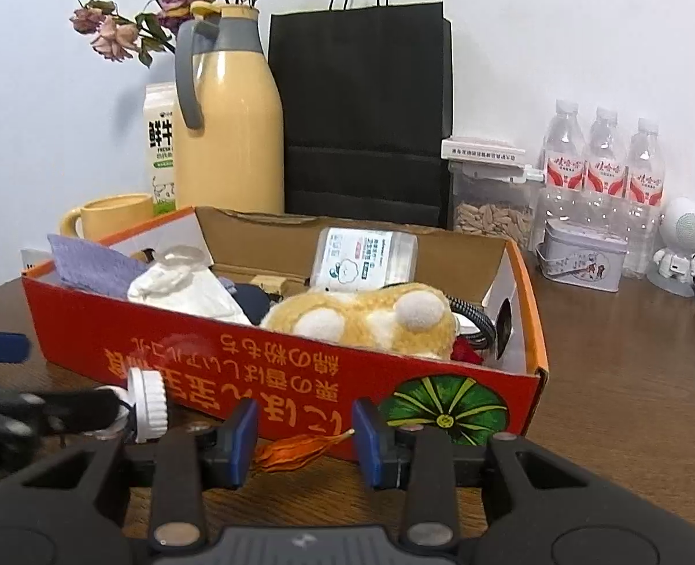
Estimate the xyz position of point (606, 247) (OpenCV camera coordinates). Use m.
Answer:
(0.315, -0.046, 0.453)

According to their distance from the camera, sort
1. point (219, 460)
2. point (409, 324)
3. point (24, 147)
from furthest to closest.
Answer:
1. point (24, 147)
2. point (409, 324)
3. point (219, 460)

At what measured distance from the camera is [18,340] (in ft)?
0.641

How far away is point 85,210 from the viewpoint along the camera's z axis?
43.9 centimetres

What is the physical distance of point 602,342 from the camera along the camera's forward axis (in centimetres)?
34.4

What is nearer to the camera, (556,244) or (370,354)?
(370,354)

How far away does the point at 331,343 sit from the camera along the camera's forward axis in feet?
0.593

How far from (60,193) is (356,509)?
1.120m

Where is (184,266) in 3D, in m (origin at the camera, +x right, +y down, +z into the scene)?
(-0.111, -0.012, 0.279)

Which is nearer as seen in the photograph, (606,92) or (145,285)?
(145,285)

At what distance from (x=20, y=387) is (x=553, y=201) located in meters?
0.622

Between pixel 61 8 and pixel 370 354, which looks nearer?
pixel 370 354

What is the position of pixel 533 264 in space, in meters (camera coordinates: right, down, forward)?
(0.245, -0.026, 0.530)

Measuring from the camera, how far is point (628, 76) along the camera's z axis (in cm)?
47.6

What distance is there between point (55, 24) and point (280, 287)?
1019mm

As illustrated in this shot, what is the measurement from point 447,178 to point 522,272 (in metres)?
0.279

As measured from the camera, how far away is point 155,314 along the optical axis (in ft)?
0.671

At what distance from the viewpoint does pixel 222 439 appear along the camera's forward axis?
0.311ft

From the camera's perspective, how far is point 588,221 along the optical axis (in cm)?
52.2

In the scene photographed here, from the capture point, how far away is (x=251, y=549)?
0.050 m

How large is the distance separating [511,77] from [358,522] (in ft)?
1.966

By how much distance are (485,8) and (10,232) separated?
4.688 ft

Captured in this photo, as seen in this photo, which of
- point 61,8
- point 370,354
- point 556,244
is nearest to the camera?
point 370,354
